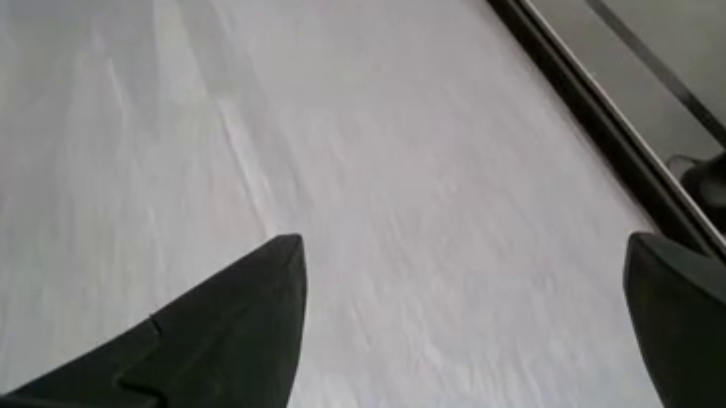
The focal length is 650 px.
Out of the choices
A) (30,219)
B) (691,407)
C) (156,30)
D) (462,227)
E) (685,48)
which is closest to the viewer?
(691,407)

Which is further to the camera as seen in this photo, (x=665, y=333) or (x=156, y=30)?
(x=156, y=30)

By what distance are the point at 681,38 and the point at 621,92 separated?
49.3 centimetres

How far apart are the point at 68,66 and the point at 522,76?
341mm

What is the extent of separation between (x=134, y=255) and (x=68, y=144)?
0.313 feet

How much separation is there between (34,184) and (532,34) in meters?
0.393

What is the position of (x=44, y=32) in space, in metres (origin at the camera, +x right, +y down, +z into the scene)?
(-0.227, -0.123, 0.468)

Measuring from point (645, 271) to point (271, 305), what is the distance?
56 millimetres

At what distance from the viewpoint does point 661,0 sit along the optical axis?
236.1 cm

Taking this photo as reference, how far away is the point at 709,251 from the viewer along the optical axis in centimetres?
41.5

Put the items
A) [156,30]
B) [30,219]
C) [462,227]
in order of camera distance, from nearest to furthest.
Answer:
[30,219] < [462,227] < [156,30]

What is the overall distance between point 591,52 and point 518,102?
5.765 ft

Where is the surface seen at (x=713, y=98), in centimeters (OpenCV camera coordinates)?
(115.4, -34.6, 202.8)

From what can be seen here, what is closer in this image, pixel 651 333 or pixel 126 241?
pixel 651 333

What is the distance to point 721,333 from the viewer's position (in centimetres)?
7.7

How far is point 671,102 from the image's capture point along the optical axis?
6.470 feet

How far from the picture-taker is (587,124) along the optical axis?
0.490m

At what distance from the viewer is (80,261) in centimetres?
36.0

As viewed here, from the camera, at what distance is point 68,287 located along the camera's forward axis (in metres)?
0.350

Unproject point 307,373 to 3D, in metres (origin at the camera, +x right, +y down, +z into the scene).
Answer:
(-0.028, 0.086, 0.340)

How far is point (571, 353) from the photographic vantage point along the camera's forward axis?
0.370 metres

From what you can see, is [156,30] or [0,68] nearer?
[0,68]

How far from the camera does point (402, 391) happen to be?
0.341 meters
